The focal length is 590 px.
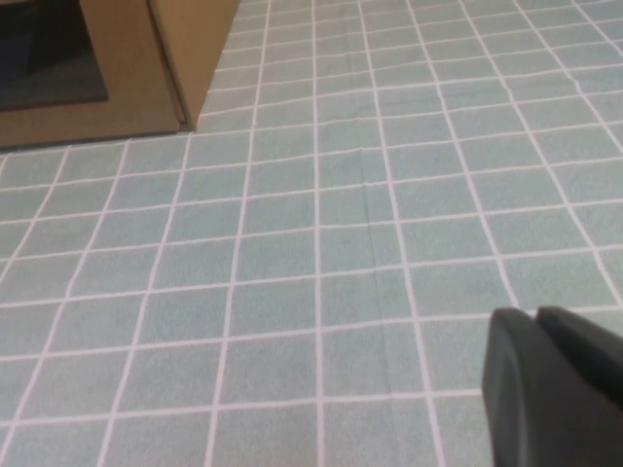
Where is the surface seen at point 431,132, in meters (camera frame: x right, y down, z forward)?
(0.085, -0.071, 0.391)

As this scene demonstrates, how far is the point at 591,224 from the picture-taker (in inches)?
12.07

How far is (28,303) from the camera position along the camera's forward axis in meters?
0.323

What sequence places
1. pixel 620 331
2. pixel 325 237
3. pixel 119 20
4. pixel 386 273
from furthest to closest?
1. pixel 119 20
2. pixel 325 237
3. pixel 386 273
4. pixel 620 331

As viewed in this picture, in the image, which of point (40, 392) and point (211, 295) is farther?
point (211, 295)

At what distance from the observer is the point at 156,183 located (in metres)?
0.392

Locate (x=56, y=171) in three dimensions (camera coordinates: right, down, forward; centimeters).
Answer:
(-17.5, -4.9, 42.0)

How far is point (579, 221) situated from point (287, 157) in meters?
0.181

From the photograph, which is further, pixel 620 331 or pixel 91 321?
pixel 91 321

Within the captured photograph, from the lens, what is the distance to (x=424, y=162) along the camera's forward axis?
36.7 cm

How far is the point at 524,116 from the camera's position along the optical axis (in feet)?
1.279

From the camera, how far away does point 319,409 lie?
0.247m

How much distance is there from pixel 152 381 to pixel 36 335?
77 millimetres

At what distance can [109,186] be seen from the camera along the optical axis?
397 millimetres

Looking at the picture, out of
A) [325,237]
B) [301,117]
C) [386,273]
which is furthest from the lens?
[301,117]

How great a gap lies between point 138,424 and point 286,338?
0.075 metres

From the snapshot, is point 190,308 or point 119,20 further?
point 119,20

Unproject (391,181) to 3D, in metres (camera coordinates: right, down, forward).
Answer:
(0.054, -0.036, 0.357)

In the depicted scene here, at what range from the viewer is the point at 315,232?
0.332m

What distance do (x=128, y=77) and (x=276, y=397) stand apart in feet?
0.845

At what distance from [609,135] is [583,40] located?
135 mm

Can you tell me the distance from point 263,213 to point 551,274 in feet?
0.529

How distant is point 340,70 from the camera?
0.477 metres
